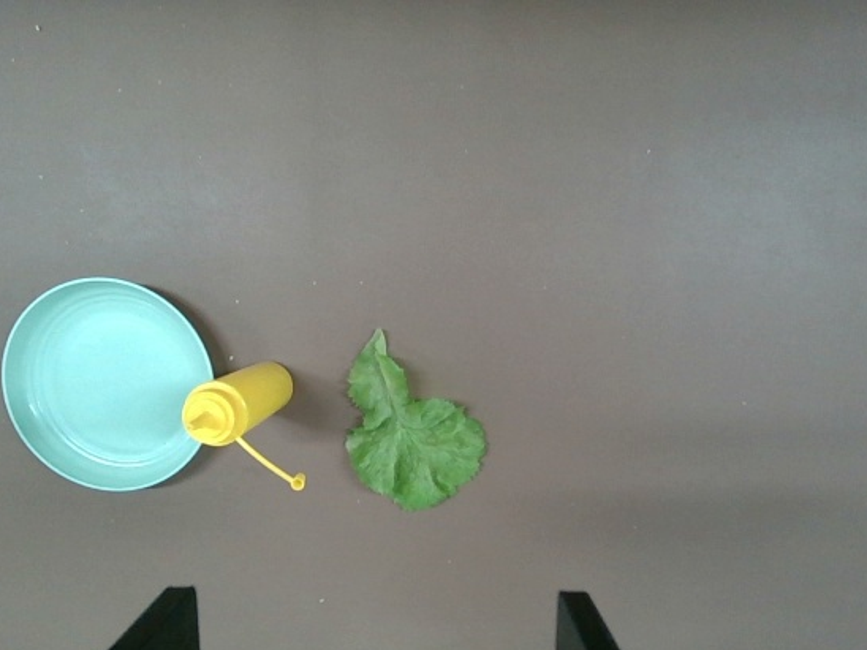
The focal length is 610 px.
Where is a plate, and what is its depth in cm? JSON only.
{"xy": [105, 362], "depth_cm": 57.5}
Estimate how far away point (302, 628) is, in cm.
61.7
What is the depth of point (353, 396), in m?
0.570
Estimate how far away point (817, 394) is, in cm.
55.9
